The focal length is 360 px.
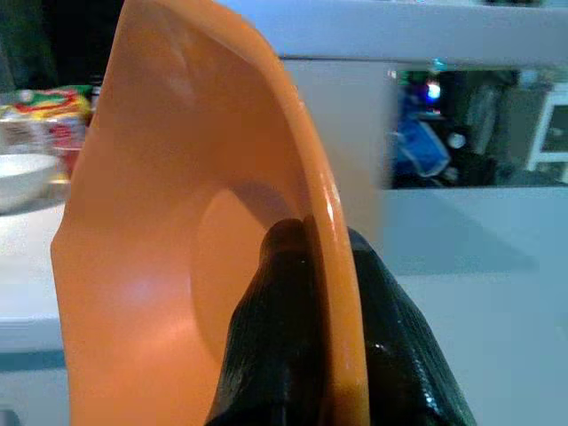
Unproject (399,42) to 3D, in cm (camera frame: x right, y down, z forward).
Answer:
(7.9, -11.2, 24.4)

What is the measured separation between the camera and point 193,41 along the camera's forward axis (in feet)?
0.293

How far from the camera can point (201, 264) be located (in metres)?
0.157

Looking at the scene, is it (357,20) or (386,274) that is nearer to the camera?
(386,274)

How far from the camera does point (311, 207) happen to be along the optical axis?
0.062m

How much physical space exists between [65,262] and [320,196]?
17.8cm

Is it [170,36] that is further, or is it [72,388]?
[72,388]

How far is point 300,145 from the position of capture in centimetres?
6.2

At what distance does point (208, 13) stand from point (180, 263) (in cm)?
11.7

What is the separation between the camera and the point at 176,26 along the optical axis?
90 mm

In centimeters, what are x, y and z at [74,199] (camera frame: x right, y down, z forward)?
(-10.5, -0.4, 18.1)

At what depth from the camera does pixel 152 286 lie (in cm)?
17.3

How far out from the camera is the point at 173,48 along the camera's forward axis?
0.331 feet

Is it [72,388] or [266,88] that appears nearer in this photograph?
[266,88]

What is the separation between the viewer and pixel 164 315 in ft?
0.555

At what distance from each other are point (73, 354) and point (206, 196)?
0.110 meters
